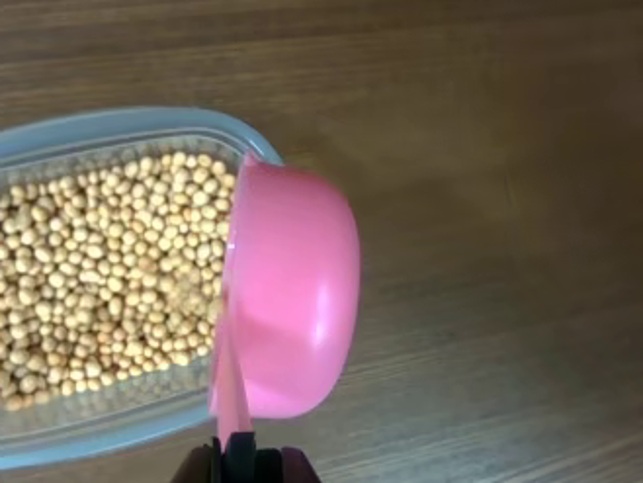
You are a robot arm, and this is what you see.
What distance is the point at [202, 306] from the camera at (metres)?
0.274 metres.
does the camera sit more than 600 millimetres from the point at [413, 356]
No.
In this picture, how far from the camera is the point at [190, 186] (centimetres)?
26.6 centimetres.
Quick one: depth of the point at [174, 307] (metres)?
0.273 metres.
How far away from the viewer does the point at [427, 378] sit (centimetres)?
35.3 centimetres.
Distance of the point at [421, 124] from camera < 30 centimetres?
No.
